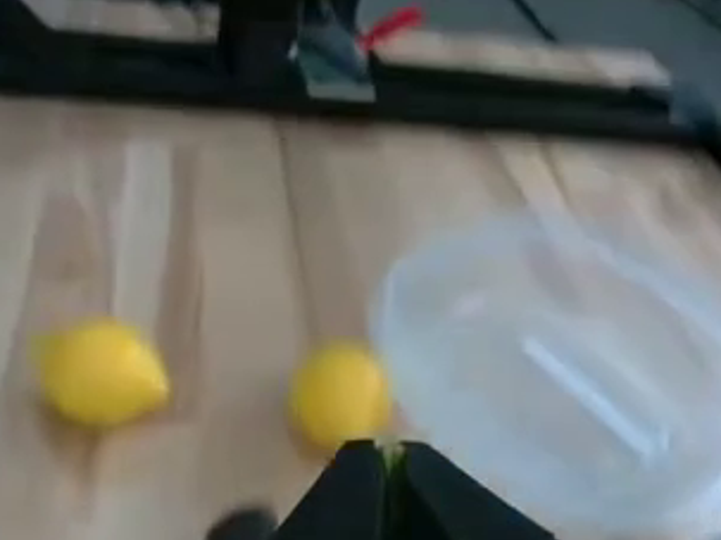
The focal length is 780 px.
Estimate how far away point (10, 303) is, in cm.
36.8
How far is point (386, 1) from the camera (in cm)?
316.3
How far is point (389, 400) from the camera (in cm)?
32.3
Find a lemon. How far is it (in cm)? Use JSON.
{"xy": [105, 384], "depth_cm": 30.5}
